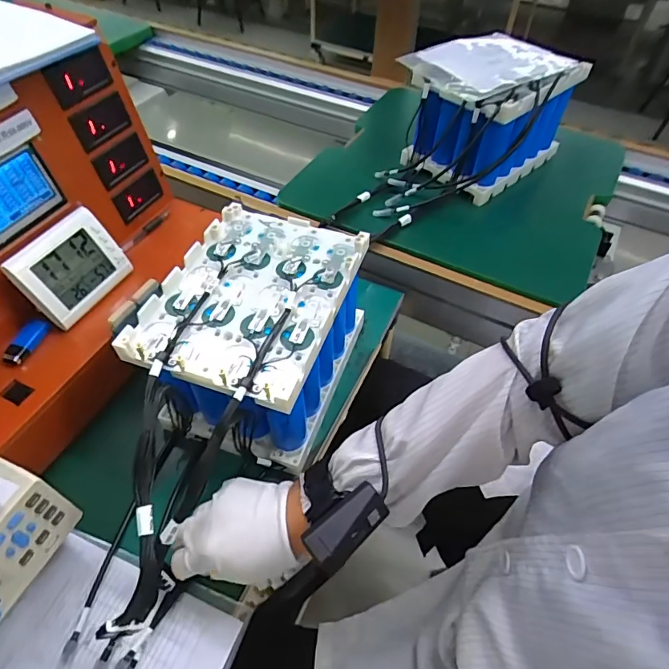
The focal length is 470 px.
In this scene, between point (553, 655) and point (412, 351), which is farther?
point (412, 351)

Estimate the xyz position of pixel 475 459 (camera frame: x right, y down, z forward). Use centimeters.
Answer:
(11.5, 10.2, 38.1)

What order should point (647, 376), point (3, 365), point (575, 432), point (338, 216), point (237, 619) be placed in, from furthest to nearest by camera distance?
1. point (338, 216)
2. point (3, 365)
3. point (237, 619)
4. point (575, 432)
5. point (647, 376)

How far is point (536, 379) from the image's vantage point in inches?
13.82

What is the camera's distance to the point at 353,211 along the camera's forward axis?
2.461 ft

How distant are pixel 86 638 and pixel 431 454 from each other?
351 millimetres

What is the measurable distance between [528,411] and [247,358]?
0.794 feet

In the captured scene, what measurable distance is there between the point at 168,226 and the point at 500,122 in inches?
19.93

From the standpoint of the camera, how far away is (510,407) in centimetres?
36.3

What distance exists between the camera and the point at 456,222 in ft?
2.676

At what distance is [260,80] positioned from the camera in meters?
1.155

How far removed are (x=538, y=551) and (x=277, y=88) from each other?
1.136 metres

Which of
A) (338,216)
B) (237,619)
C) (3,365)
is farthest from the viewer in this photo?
(338,216)

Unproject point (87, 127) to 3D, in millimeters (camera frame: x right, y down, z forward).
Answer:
(-285, -240, 542)

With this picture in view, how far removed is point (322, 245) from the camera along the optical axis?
53.7cm

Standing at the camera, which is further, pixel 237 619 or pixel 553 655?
pixel 237 619

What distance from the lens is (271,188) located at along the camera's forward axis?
1386mm

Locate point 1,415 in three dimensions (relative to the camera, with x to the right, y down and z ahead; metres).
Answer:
(-0.337, 0.081, 0.473)

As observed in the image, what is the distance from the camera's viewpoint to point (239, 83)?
117.3 cm

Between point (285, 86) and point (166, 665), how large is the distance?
3.779 ft

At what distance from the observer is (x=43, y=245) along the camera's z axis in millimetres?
501

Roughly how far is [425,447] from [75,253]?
0.436m
